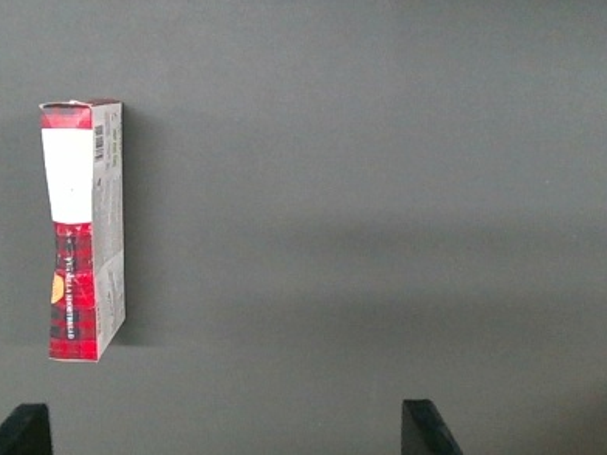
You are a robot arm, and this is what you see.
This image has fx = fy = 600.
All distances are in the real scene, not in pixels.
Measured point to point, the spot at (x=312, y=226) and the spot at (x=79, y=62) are 24.9 cm apart.
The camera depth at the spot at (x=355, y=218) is 55.1 cm.
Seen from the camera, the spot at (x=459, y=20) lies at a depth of 51.8 cm.
